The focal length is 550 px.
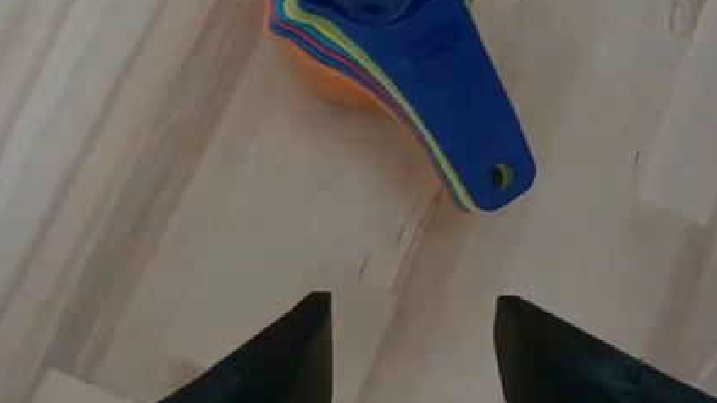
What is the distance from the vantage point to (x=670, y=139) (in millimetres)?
279

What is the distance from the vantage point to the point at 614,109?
280 mm

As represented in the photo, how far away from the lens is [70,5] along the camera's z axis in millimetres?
272

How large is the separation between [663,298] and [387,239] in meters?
0.142

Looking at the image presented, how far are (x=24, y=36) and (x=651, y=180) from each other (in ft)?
1.037

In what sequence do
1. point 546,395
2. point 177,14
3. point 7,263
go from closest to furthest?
1. point 546,395
2. point 7,263
3. point 177,14

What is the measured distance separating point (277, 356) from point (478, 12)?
250 mm

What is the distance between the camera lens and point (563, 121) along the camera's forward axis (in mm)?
277

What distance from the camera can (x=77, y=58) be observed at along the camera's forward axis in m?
0.268

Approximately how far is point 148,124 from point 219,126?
0.033 metres

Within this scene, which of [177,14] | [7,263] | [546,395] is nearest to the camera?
[546,395]

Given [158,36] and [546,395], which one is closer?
[546,395]

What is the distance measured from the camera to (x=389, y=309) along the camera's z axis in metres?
0.260

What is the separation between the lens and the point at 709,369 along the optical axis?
10.38 inches

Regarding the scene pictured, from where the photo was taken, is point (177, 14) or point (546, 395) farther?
point (177, 14)

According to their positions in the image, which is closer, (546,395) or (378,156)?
(546,395)

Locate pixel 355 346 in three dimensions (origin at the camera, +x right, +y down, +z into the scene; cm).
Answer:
(-0.1, 6.9, 25.7)

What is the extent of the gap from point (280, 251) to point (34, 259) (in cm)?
11.2

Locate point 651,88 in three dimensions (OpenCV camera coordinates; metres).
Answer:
(0.152, -0.058, 0.282)

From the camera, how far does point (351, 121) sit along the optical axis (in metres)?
0.271

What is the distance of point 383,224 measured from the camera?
265mm

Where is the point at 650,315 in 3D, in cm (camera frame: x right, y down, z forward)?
(14.6, 5.7, 26.6)

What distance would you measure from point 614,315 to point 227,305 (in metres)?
0.188
